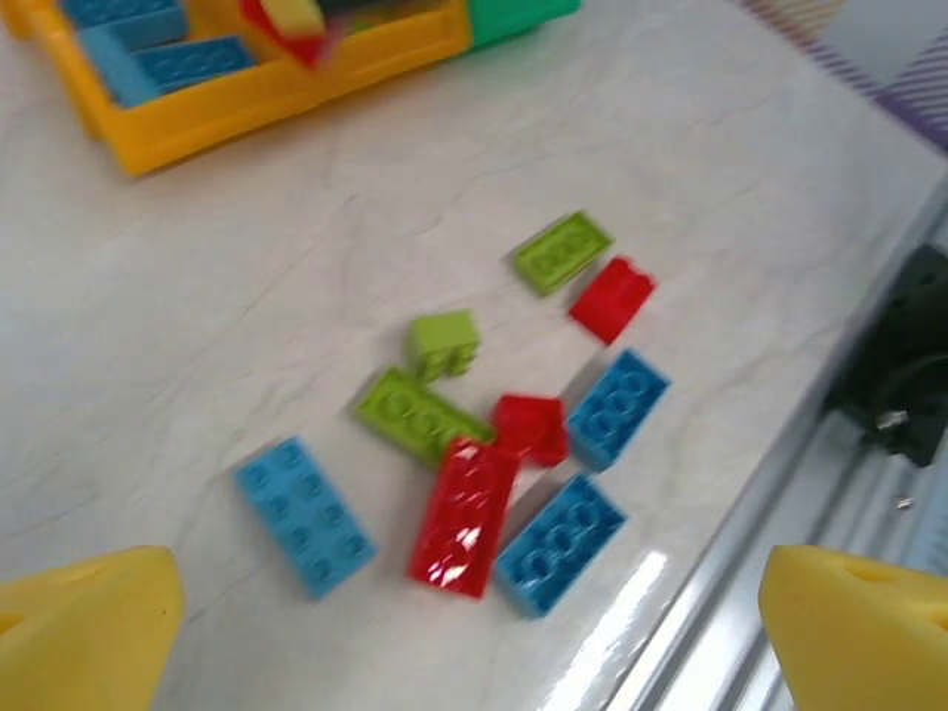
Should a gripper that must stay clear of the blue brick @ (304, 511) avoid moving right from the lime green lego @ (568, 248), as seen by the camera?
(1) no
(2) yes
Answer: (1)
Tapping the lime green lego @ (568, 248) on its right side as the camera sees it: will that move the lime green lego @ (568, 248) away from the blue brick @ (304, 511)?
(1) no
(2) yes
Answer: (1)
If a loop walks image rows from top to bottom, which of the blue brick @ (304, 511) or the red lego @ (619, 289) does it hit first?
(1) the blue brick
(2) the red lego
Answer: (2)
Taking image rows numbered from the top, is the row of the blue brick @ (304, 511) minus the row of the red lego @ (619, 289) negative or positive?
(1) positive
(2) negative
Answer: (1)
